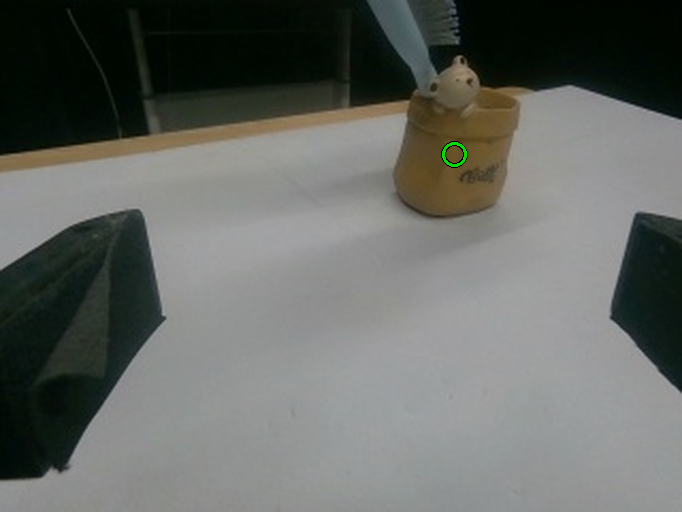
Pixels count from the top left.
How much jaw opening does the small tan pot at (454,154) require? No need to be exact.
The small tan pot at (454,154) measures 108mm across.
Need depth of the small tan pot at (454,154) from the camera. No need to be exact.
The picture puts the small tan pot at (454,154) at a depth of 463mm.
